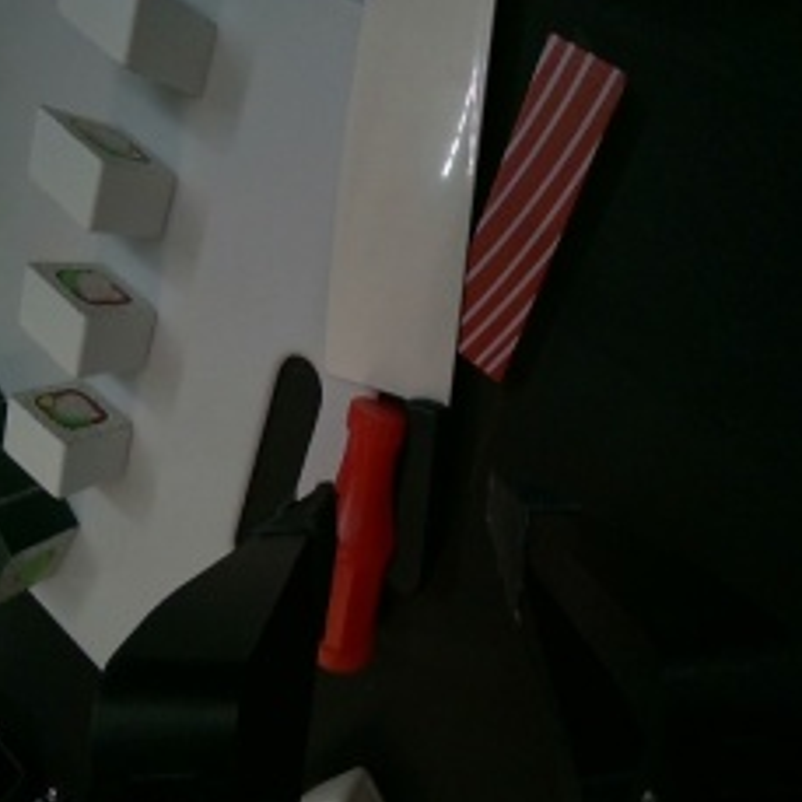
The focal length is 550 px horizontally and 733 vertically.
**If things can only be pushed rightward in the camera's view, which of the striped strip near (x=541, y=208) or the cleaver near (x=386, y=411) should be pushed to widen the gap between them?**
The striped strip

**If the cleaver near (x=386, y=411) were pushed straight toward the striped strip near (x=541, y=208), which way would it move from the camera's view, right or left?**
Right

